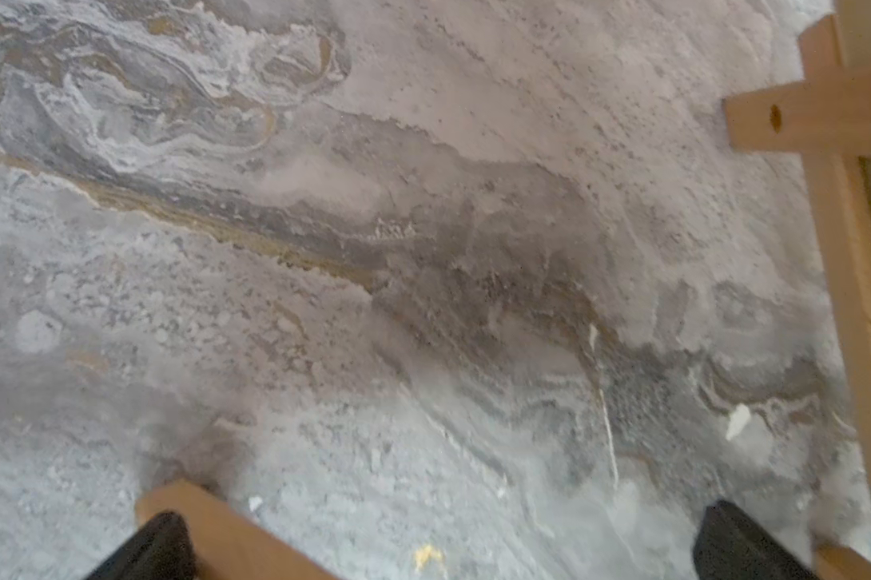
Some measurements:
[request] From the wrist cam's point of view, where is the wooden bar near (835, 177) relative to the gripper's aim, horizontally and vertically?
[reply] right: 0.101 m, up: 0.035 m
[request] How far in the gripper's pointing direction does the wooden bar near (835, 177) lie beyond the fingertips?
[reply] 0.066 m
